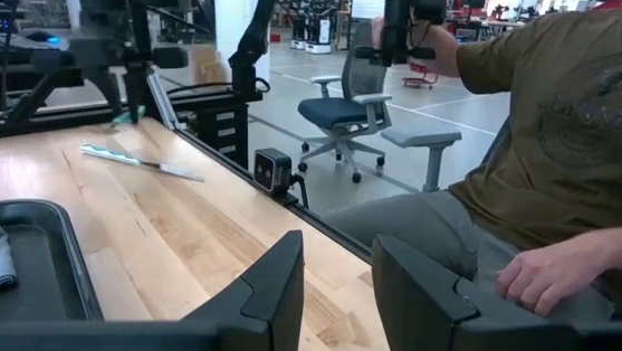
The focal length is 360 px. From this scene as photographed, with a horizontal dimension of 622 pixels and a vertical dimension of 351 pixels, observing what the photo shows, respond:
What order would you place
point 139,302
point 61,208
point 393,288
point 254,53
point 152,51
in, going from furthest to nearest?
point 254,53, point 152,51, point 61,208, point 139,302, point 393,288

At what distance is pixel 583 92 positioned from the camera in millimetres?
485

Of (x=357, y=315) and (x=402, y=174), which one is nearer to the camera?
(x=357, y=315)

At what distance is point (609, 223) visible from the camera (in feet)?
1.573

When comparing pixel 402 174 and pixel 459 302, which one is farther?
pixel 402 174

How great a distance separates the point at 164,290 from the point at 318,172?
71.89 inches

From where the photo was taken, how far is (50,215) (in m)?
0.370

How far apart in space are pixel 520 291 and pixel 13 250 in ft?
1.749

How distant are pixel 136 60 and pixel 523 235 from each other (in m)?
0.596

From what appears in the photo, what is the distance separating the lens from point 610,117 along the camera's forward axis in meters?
0.462

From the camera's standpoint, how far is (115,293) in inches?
12.08

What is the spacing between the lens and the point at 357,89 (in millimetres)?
2022

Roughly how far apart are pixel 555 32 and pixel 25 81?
1003 millimetres

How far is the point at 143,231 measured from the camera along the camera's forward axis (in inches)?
15.33

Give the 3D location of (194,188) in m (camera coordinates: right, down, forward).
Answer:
(-0.157, 0.017, 0.484)

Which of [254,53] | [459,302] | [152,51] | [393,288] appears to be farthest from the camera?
[254,53]

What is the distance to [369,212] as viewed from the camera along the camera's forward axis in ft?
2.072

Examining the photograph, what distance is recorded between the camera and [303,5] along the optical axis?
14.106ft

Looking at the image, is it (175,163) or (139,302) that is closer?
(139,302)

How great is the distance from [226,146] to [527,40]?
24.69 inches

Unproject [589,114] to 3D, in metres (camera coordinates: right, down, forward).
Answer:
(0.366, -0.080, 0.479)

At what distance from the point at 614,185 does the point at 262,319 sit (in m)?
0.574

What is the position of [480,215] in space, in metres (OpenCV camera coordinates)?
(0.276, 0.065, 0.590)
